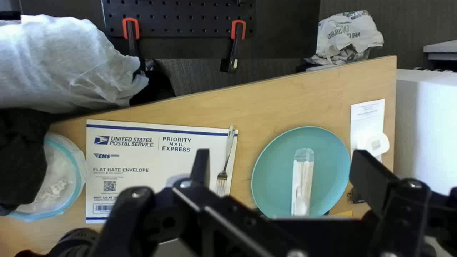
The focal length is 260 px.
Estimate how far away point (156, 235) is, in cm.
11.3
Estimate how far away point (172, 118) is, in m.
0.60
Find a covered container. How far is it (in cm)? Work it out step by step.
Location: (57, 178)
Edge pixels: (37, 219), (73, 142)
Apparent span = √((73 - 37)² + (219 - 142)²) = 85 px
True span ≈ 16.3 cm
Depth = focal length × true span / apparent span = 260 × 16.3 / 85 = 49.9 cm
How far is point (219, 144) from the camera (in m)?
0.64
